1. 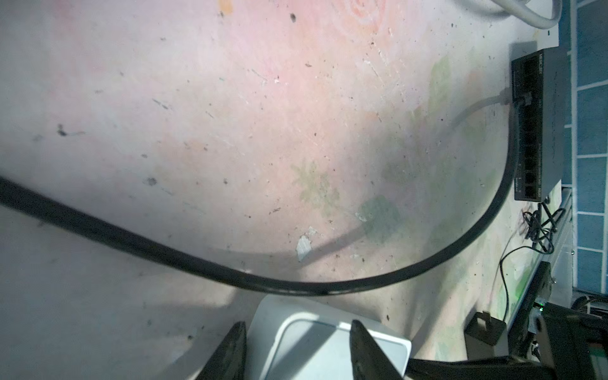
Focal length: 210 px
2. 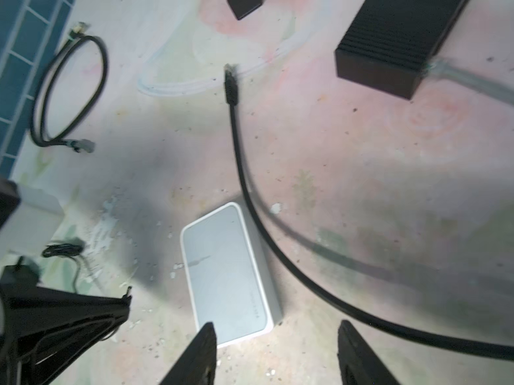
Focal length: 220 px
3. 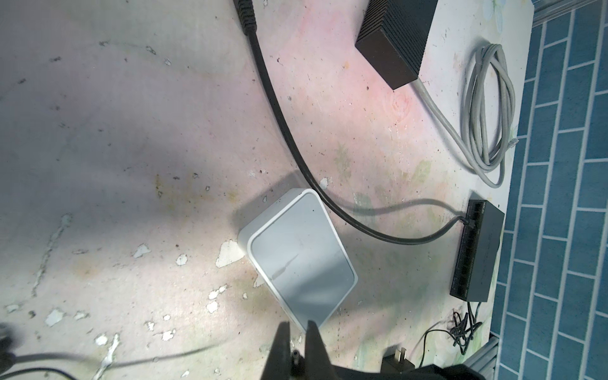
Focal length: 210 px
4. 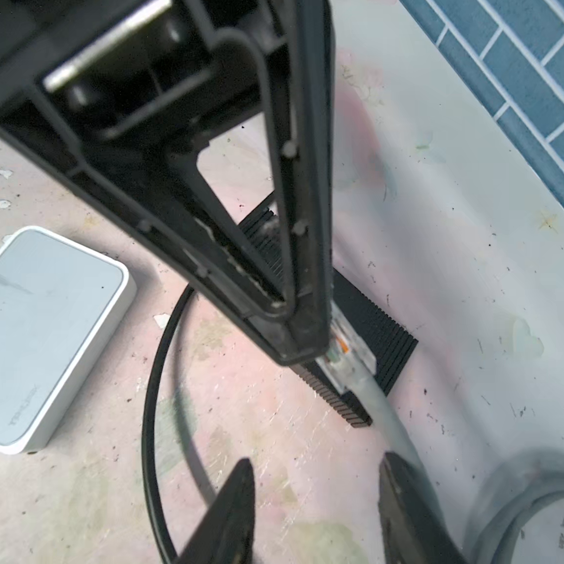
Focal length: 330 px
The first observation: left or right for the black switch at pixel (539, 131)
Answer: To grasp the black switch at pixel (539, 131), the jaws have to slide right.
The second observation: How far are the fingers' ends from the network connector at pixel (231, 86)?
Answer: Straight-line range from the fingertips to the network connector at pixel (231, 86): 23.0 cm.
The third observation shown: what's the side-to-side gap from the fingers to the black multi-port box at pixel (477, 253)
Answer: To line the gripper up with the black multi-port box at pixel (477, 253), it needs to move 30.5 cm to the right.
